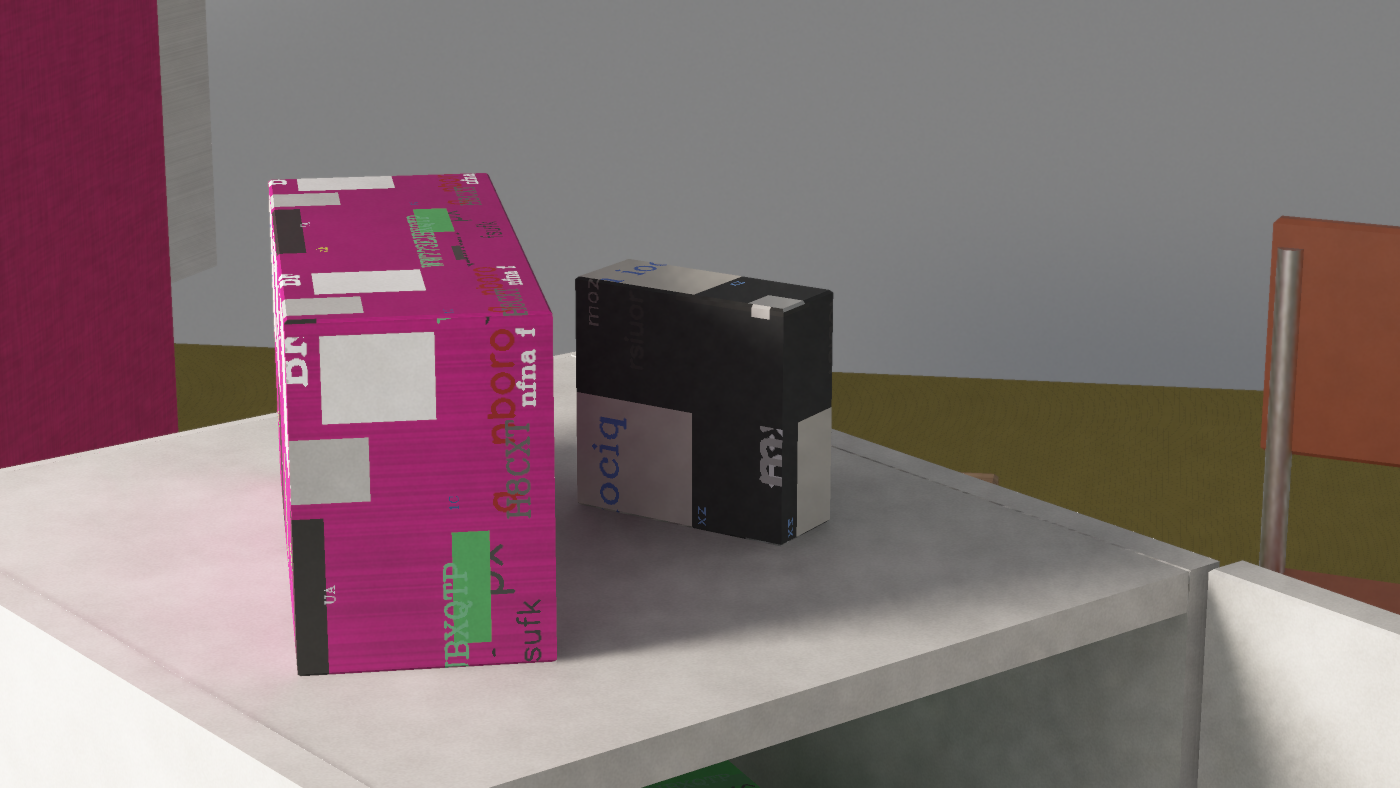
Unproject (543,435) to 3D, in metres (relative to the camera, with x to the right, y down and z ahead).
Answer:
(-0.040, 0.011, 0.742)

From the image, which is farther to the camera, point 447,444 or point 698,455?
point 698,455

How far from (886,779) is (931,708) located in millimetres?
37

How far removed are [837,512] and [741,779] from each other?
4.27 inches

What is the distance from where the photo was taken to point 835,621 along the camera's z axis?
0.789 metres

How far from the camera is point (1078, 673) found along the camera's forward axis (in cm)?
87.1

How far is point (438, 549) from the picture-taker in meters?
0.746

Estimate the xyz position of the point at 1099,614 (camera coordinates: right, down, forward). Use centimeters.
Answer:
(11.0, 6.1, 80.8)

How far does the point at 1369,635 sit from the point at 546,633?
0.222 metres

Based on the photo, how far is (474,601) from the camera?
2.465ft

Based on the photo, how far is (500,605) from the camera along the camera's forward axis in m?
0.753

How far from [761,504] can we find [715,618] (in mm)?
65

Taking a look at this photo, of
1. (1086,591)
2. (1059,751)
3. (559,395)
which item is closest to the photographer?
(1086,591)

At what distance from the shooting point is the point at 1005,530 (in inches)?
33.97

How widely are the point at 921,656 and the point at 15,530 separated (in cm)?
27.8

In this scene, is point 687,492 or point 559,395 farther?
point 559,395

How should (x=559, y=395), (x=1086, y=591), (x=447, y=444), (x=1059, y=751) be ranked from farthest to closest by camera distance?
(x=559, y=395) > (x=1059, y=751) > (x=1086, y=591) > (x=447, y=444)

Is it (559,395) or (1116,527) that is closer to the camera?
(1116,527)

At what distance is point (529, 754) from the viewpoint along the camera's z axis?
702 millimetres

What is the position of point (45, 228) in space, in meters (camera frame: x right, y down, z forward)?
(-0.515, -0.130, 2.303)

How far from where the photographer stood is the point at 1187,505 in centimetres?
486.4

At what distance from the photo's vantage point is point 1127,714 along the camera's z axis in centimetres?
85.8

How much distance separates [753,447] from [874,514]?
0.053m
